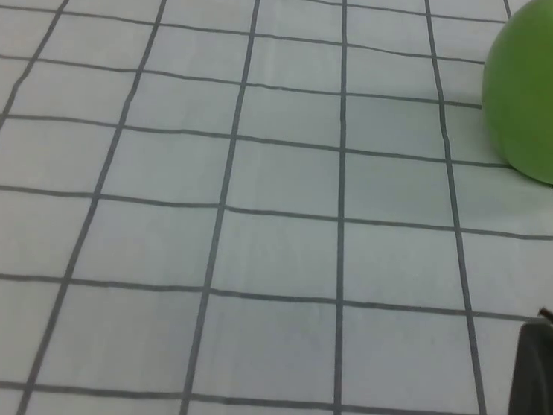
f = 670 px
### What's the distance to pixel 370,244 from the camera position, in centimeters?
Roughly 27.2 cm from the viewpoint.

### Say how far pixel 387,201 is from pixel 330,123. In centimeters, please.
Roughly 5.4 cm.

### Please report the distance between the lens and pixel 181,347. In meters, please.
0.236 m from the camera.

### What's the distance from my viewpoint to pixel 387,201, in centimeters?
Pixel 387,201 sits about 28.8 cm away.

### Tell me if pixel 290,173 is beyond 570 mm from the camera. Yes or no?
No.

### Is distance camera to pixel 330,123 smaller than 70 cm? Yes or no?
Yes.

